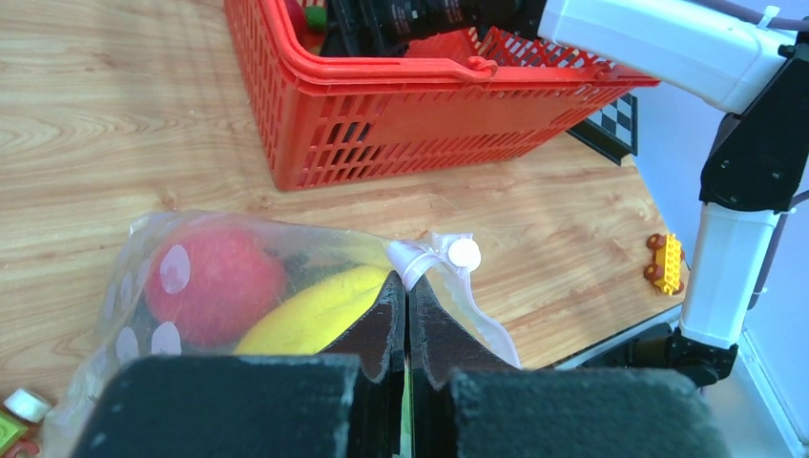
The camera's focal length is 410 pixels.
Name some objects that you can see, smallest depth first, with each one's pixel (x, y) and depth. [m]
- white bottle cap: [22, 404]; 0.301 m
- red plastic basket: [457, 98]; 0.349 m
- yellow toy car: [664, 272]; 0.655 m
- checkered board: [618, 119]; 0.745 m

